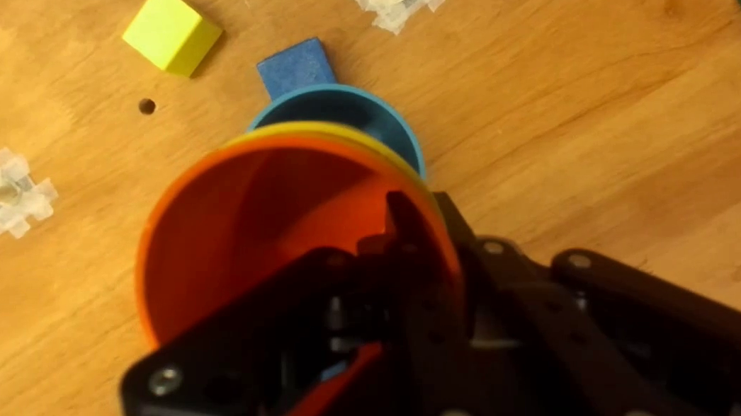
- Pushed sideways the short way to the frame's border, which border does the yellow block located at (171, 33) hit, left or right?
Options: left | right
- left
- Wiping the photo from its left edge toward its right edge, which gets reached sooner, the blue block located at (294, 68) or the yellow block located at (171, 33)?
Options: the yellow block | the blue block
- the yellow block
